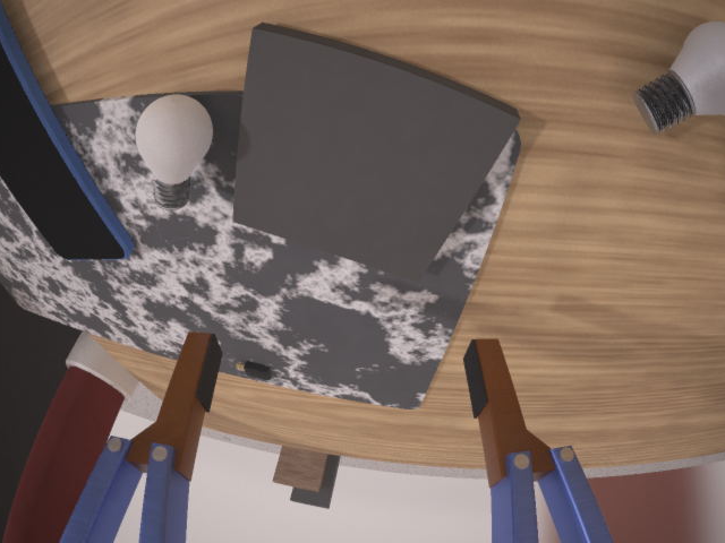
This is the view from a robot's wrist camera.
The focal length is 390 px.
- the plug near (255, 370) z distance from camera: 24.9 cm
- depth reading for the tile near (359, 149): 11.1 cm
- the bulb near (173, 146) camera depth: 10.0 cm
